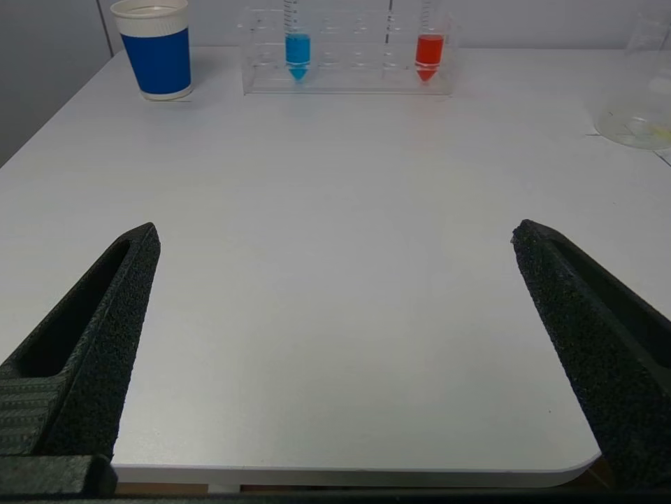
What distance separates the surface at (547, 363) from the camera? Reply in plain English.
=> Roughly 25.4 centimetres from the viewpoint.
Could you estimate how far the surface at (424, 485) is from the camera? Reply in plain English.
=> Close to 21.7 centimetres.
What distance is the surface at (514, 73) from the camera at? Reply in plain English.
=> Around 57.7 centimetres.
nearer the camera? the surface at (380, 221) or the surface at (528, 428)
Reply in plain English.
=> I'd say the surface at (528, 428).
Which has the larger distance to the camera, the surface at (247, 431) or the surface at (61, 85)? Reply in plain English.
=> The surface at (61, 85) is farther.
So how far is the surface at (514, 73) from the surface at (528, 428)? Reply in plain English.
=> My estimate is 48.6 centimetres.
